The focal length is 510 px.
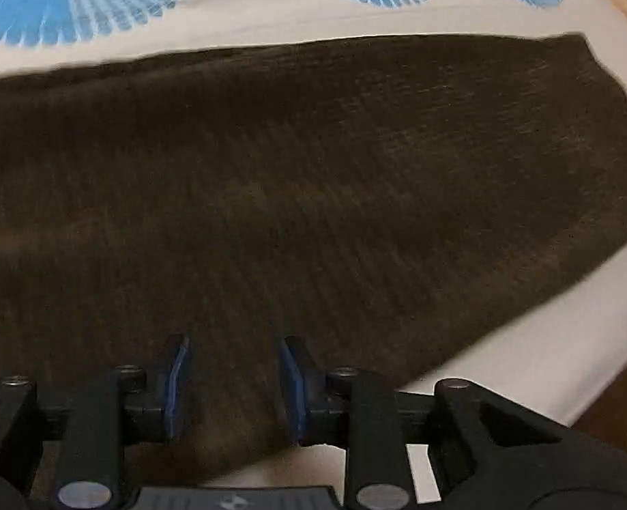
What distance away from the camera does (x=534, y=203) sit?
0.350 meters

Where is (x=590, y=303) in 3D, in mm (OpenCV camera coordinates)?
(203, 37, 330)

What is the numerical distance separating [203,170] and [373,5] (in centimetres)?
25.1

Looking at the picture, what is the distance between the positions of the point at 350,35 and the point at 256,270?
226 millimetres

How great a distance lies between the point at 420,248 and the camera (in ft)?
0.956

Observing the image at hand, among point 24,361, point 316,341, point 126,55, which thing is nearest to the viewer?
point 24,361

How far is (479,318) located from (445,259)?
41mm

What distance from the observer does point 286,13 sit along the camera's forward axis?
0.364 m

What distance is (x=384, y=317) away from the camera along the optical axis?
0.265 m

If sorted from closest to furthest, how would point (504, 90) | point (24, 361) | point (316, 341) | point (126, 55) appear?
point (24, 361) < point (316, 341) < point (126, 55) < point (504, 90)

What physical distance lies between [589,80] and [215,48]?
411 millimetres

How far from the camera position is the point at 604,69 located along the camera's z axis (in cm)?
50.9

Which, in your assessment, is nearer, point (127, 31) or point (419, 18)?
point (127, 31)

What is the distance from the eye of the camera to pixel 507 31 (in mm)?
467

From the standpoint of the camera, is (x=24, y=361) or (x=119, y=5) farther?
(x=119, y=5)

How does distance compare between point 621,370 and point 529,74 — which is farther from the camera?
point 529,74

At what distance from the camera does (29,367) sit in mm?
195

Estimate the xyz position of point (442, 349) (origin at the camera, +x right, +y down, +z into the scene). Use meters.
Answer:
(0.071, 0.052, 0.269)

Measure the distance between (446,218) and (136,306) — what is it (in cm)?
19.1

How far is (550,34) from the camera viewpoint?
0.503 meters

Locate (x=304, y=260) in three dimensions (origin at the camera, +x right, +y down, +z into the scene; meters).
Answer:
(-0.005, 0.003, 0.262)

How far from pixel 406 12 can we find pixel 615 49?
0.365m

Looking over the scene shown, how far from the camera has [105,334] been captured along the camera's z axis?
0.702 feet
